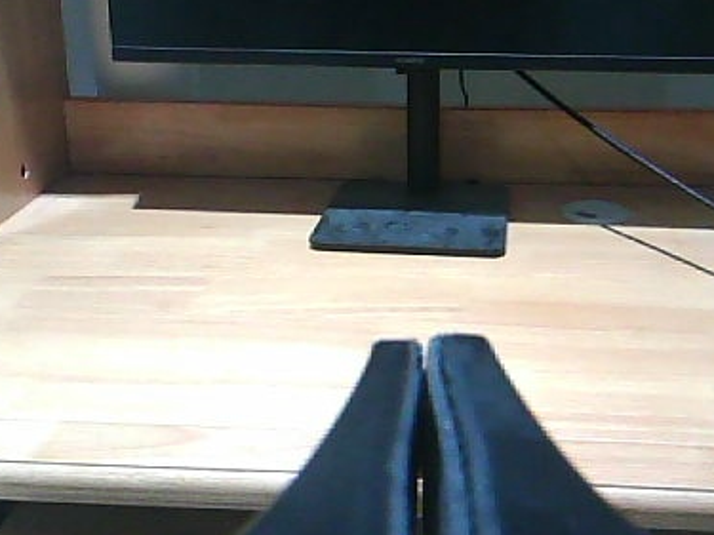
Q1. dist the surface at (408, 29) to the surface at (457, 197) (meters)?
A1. Approximately 0.193 m

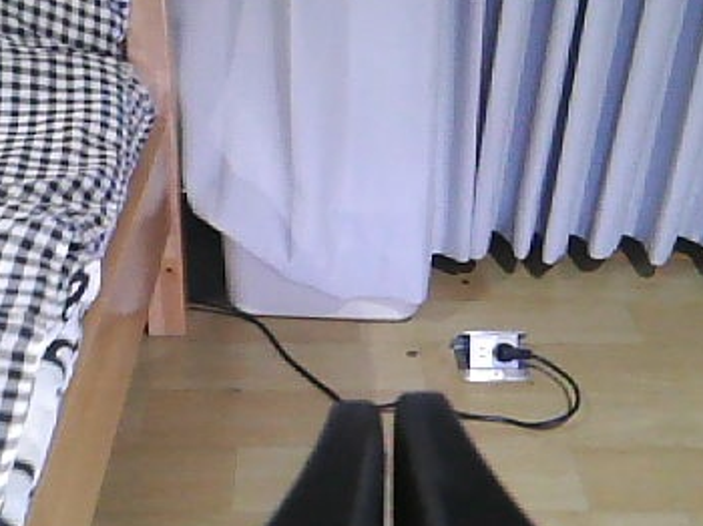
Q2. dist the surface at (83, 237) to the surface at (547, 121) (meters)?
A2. Approximately 0.989 m

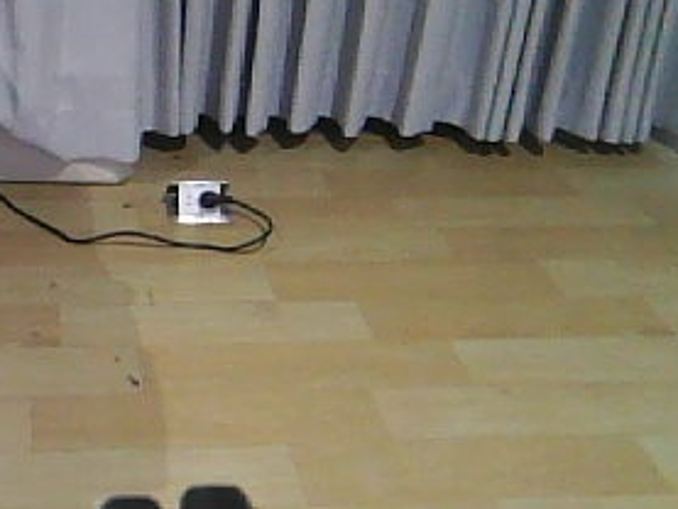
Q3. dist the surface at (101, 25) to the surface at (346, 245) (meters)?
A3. Approximately 0.590 m

